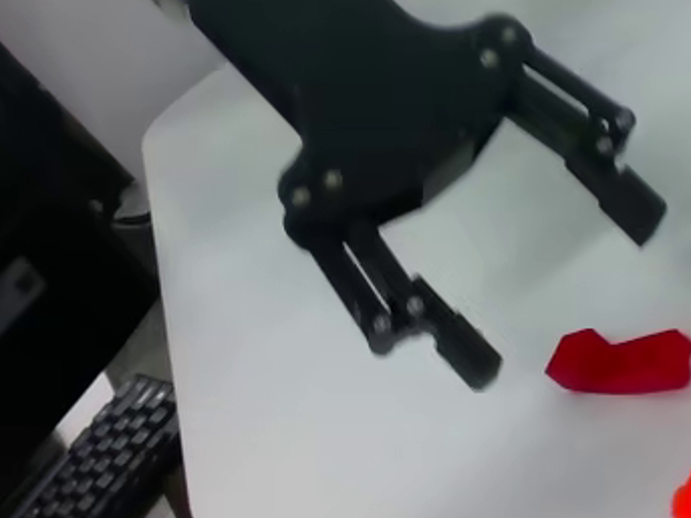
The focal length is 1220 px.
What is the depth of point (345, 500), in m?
0.425
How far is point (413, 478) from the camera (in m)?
0.413
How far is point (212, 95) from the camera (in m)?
0.773
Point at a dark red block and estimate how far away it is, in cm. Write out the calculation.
Position in the image: (617, 363)
Edges: (620, 341), (620, 394)
Size in the image = 394 - 341 = 53 px
Actual size ≈ 1.8 cm
Distance = focal length * actual size / size in the image = 1220 * 1.8 / 53 = 41.4 cm
